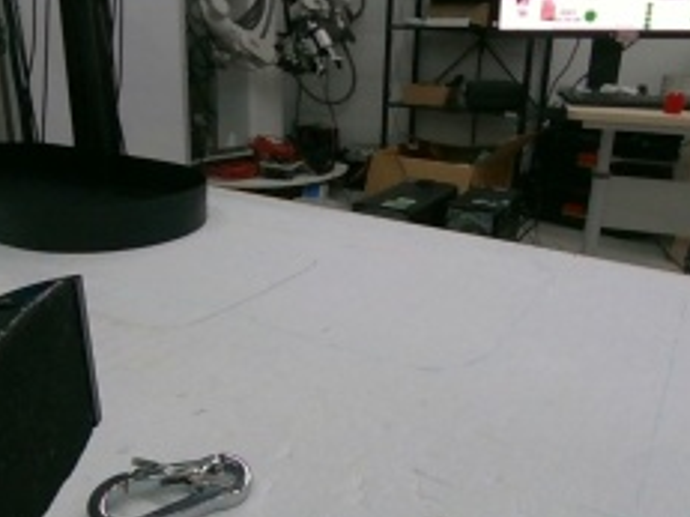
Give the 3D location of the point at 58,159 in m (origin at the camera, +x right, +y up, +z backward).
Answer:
(-0.265, 0.091, -0.595)

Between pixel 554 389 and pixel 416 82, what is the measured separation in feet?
11.197

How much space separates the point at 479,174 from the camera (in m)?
2.662

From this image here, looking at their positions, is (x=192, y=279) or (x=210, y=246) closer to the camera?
(x=192, y=279)

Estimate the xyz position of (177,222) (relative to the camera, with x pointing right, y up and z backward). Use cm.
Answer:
(-11.4, 2.4, -44.0)

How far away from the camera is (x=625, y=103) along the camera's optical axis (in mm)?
1463

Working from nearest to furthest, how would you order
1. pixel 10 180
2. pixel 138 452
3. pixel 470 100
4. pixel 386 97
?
pixel 138 452 → pixel 10 180 → pixel 470 100 → pixel 386 97

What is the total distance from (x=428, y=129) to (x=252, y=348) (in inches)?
130.28

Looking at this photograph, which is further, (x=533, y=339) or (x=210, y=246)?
(x=210, y=246)

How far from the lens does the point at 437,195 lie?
1.859 m

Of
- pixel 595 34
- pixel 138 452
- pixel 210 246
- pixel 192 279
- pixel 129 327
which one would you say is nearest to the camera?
pixel 138 452

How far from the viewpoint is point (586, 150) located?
2.731 metres

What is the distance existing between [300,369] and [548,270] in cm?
19.8

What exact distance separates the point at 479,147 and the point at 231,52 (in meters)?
1.261

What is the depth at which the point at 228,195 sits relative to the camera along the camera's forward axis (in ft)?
1.849

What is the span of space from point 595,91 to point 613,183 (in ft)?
0.981

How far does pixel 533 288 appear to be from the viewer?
37.5 cm

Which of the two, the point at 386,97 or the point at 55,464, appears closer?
the point at 55,464

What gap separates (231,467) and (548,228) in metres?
2.719

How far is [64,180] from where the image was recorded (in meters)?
0.585

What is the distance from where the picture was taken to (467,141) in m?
3.395

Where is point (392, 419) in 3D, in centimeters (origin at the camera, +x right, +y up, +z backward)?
(1.8, -6.0, -24.1)

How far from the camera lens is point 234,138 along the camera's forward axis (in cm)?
336.0
